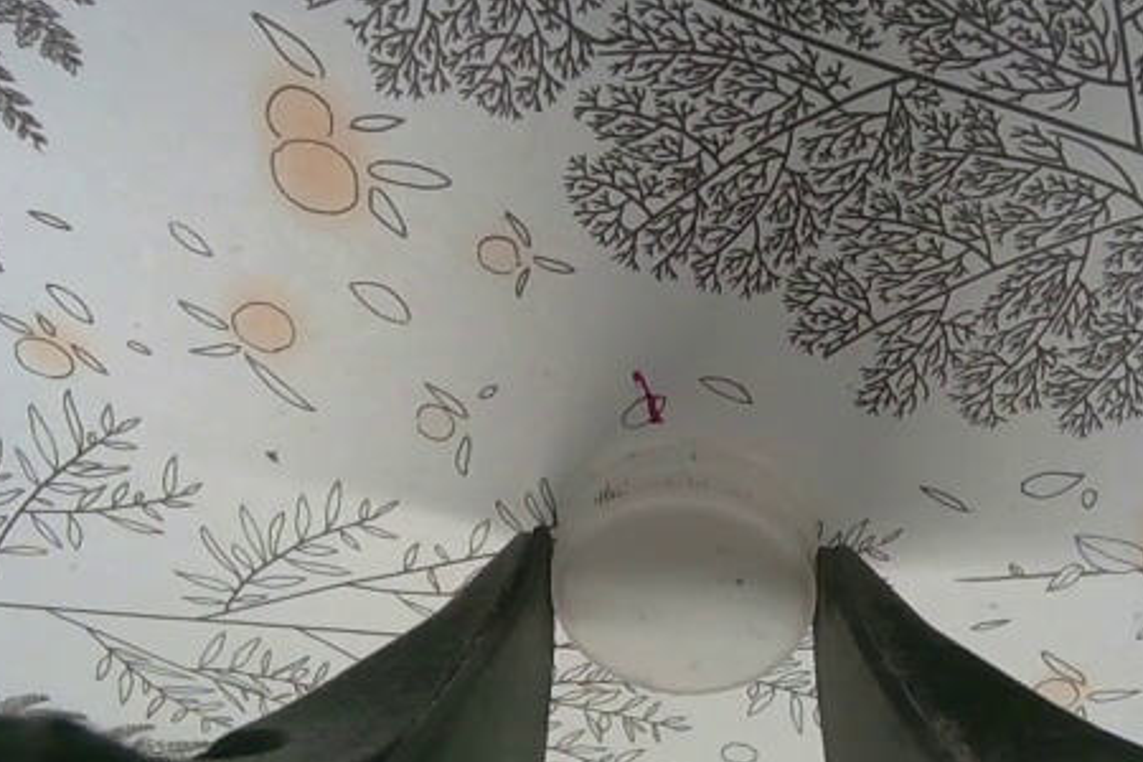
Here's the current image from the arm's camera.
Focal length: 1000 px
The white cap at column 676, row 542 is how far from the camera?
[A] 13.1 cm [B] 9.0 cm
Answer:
[A]
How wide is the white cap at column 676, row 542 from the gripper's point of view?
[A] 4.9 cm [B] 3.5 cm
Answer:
[B]
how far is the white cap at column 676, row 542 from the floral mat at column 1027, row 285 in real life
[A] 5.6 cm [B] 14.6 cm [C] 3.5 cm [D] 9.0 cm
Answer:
[A]
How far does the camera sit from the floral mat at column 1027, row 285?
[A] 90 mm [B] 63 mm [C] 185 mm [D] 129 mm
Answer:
[D]
